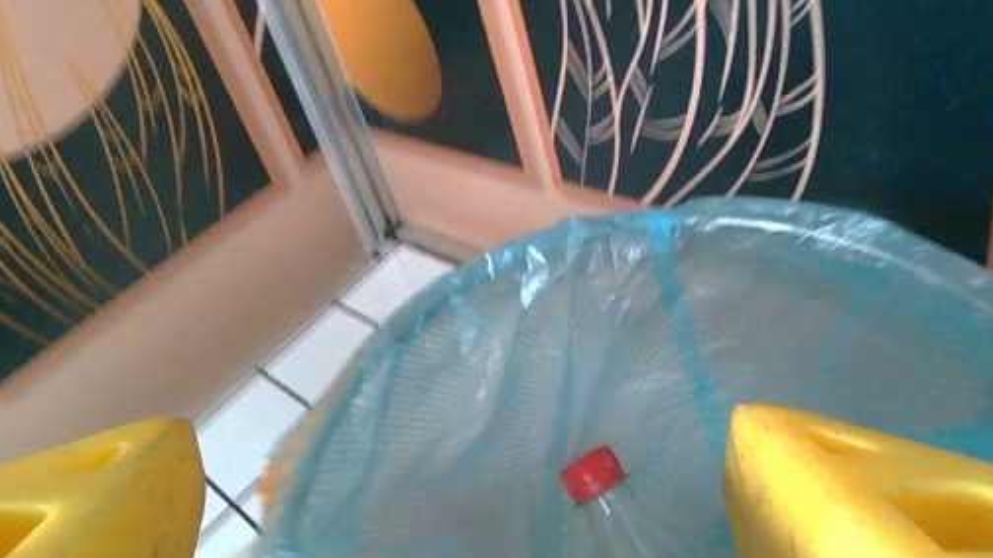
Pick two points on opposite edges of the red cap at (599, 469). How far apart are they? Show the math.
Physical size ≈ 2.9 cm
Endpoints: (568, 489), (617, 459)
Size in pixels = √((617 − 568)² + (489 − 459)²) = 57 px
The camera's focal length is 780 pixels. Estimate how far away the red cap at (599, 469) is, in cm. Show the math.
Distance from the camera = focal length × physical size ÷ size in pixels = 780 × 2.9 ÷ 57 = 39.7 cm
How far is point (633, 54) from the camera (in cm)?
53.0
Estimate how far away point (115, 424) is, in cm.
73.7
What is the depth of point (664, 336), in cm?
36.1
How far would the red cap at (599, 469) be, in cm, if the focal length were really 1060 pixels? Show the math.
Distance from the camera = focal length × physical size ÷ size in pixels = 1060 × 2.9 ÷ 57 = 53.9 cm
